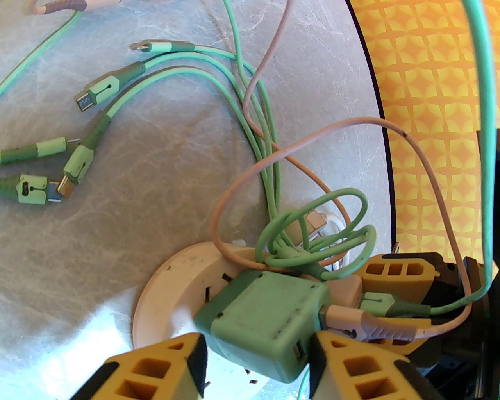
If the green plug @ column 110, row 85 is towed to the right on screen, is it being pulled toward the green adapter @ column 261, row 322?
Yes
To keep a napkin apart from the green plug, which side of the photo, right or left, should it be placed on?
Right
